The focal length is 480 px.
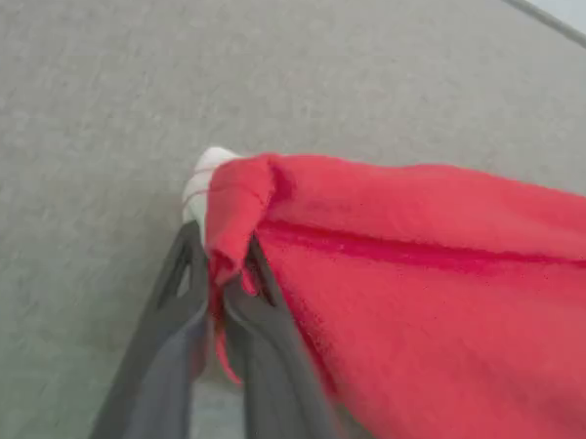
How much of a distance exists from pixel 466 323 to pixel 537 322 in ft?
0.117

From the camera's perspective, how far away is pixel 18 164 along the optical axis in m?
0.128

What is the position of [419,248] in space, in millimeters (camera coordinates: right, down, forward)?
(44, 10, 185)

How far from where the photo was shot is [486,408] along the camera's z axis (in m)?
0.182

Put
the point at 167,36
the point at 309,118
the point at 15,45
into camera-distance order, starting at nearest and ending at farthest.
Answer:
the point at 15,45 < the point at 167,36 < the point at 309,118

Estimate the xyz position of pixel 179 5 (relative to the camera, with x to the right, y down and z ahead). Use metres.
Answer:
(-0.045, -0.086, 0.186)

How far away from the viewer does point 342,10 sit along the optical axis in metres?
0.244

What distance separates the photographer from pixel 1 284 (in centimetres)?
11.5

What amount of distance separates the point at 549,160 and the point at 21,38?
0.887ft

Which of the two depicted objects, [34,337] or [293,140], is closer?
[34,337]

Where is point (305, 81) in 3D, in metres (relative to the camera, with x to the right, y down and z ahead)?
(0.005, -0.059, 0.207)

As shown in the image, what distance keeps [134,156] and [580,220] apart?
0.637 ft

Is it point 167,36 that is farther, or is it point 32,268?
point 167,36

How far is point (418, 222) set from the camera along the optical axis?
18.1cm

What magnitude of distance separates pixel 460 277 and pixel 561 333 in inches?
1.88

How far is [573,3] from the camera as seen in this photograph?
103.6 centimetres

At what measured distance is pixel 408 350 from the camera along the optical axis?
17.1 centimetres

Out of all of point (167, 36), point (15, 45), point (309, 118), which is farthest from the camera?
point (309, 118)

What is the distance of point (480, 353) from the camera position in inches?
7.25

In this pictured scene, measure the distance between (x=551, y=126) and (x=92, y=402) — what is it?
0.296 meters

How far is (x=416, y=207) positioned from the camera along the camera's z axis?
18.1cm

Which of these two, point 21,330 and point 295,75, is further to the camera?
point 295,75

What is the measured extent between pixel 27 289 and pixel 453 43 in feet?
0.858
